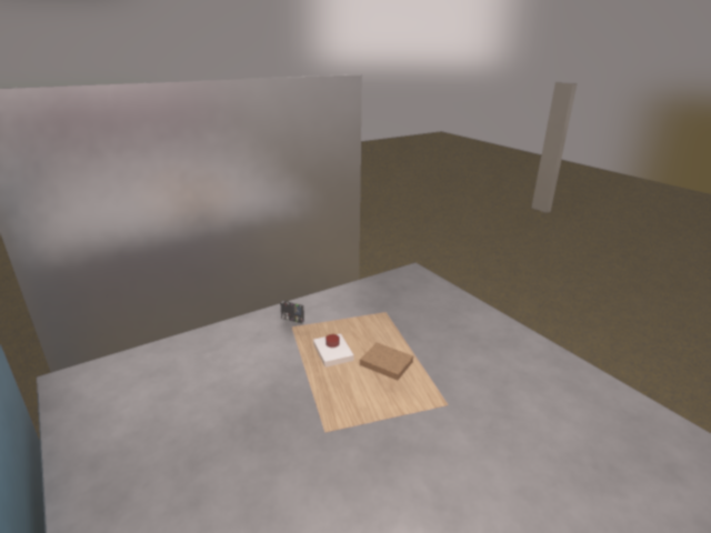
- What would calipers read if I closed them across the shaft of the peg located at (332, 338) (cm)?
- 2.8 cm
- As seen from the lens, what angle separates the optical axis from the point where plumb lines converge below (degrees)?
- 63°
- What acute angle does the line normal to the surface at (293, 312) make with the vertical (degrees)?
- 89°
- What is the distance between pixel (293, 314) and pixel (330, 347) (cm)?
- 13.6 cm
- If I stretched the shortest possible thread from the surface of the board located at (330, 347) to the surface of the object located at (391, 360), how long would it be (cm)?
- 1.7 cm
